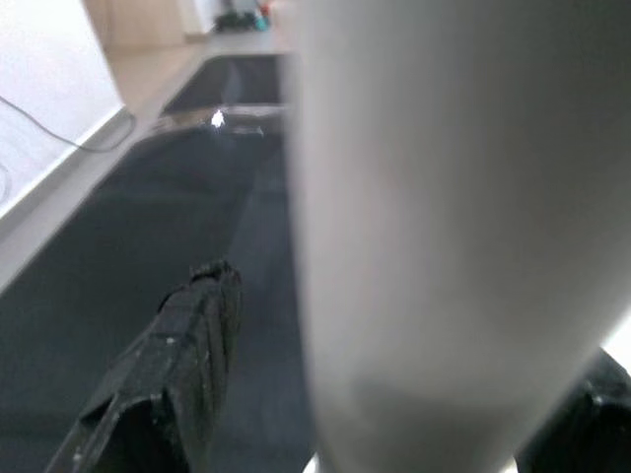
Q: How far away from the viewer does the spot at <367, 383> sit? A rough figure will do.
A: Roughly 6 centimeters
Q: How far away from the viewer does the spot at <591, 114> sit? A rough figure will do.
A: Roughly 4 centimeters
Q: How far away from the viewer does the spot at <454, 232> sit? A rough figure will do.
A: Roughly 4 centimeters
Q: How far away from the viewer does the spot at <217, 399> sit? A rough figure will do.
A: Roughly 8 centimeters
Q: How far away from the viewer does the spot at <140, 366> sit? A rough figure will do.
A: Roughly 6 centimeters
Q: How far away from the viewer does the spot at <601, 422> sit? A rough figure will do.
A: Roughly 6 centimeters
